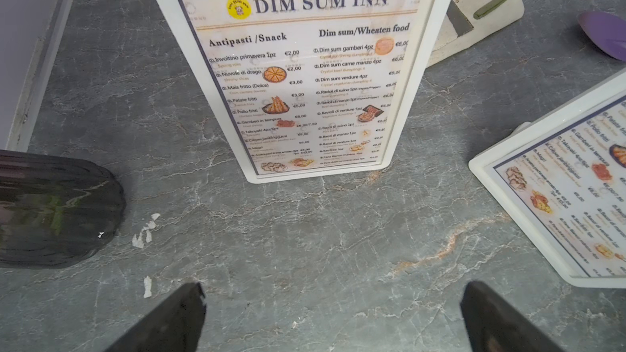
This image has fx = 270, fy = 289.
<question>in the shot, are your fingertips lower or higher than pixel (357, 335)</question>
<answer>higher</answer>
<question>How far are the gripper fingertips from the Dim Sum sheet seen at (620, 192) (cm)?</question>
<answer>29.2 cm</answer>
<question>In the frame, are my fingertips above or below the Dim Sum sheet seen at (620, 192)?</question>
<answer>below</answer>
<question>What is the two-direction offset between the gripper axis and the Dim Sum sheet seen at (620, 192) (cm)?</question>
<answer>right: 25.7 cm / down: 5.2 cm</answer>
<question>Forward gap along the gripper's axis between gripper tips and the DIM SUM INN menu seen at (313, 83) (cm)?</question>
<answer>14.1 cm</answer>
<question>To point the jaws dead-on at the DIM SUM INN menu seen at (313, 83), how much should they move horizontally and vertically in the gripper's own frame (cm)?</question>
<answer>left: 1.0 cm / up: 3.5 cm</answer>
